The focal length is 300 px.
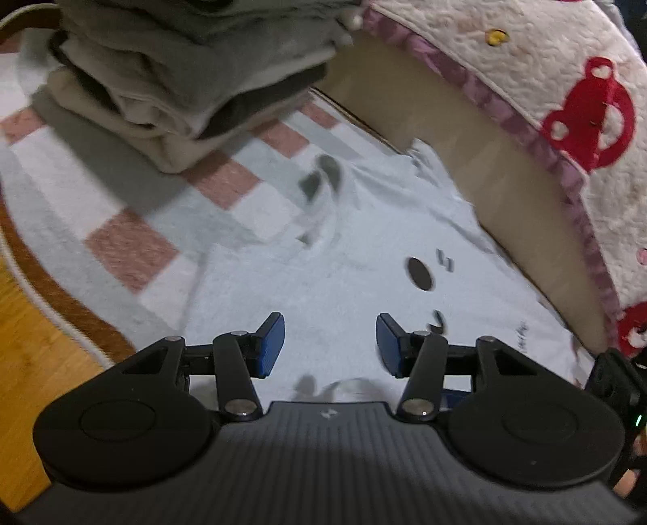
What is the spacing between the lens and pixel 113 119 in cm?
21.6

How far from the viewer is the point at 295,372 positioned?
0.206 meters

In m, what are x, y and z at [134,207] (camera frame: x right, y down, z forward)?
(-0.163, -0.040, 0.218)

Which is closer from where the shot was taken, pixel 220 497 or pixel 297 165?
pixel 220 497

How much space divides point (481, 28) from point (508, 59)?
0.071 meters

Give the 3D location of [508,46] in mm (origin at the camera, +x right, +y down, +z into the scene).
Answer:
(307, -351, 350)

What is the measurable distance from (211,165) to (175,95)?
11.0 centimetres

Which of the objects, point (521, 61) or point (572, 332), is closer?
point (521, 61)

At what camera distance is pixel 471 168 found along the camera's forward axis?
1.701 ft

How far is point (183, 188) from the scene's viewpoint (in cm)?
25.6

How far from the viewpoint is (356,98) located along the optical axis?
52.3 centimetres

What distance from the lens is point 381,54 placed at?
1.487 ft

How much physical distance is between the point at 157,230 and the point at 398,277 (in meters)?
0.243

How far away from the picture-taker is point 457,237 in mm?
464

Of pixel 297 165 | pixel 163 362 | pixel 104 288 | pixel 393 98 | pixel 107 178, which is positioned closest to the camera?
pixel 163 362

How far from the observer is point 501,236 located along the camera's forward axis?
22.43 inches

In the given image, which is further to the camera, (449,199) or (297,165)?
(449,199)

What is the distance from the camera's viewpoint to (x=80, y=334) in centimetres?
14.8

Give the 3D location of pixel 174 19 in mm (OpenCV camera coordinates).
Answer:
(-110, -170, 148)

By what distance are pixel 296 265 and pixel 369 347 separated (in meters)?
0.096

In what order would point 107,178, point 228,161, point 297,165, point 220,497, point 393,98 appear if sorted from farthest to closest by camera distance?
1. point 393,98
2. point 297,165
3. point 228,161
4. point 107,178
5. point 220,497

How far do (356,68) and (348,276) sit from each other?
420mm

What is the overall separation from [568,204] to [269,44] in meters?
0.594
